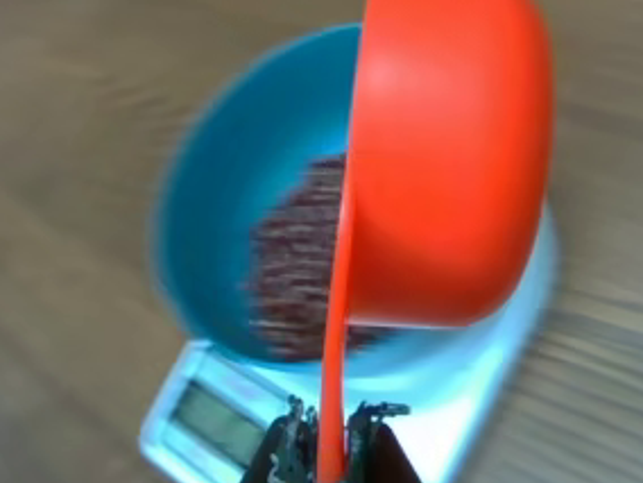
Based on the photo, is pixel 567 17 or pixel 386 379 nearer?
pixel 386 379

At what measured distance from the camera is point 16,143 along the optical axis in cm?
58.9

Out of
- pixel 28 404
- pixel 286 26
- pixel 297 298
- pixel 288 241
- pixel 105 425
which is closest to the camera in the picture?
pixel 297 298

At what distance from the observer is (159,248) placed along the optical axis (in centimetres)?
33.0

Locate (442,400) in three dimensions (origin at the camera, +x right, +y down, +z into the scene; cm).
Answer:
(5.4, 7.0, 33.0)

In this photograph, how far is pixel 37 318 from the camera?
488 mm

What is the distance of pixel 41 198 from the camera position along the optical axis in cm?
54.4

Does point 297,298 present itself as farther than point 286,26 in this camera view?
No

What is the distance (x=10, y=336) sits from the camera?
1.611 feet

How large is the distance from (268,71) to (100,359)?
0.21 meters

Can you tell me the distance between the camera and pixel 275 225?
0.38m

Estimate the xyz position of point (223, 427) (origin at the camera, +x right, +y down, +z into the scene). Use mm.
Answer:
(-48, 92, 376)

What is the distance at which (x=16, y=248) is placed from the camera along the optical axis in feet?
1.74

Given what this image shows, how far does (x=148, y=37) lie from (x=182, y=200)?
288 mm

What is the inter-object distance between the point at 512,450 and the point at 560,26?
0.815 ft

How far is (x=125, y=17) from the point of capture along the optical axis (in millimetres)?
613

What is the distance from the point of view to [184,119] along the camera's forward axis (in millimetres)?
523

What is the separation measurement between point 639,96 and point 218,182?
229 mm

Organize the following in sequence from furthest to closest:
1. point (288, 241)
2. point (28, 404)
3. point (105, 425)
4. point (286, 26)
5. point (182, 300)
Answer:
point (286, 26), point (28, 404), point (105, 425), point (288, 241), point (182, 300)

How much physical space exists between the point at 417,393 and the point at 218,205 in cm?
13.1

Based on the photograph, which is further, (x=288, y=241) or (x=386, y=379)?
(x=288, y=241)

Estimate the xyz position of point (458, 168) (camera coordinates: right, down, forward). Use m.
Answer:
(0.016, -0.009, 0.086)

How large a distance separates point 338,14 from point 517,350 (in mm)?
285
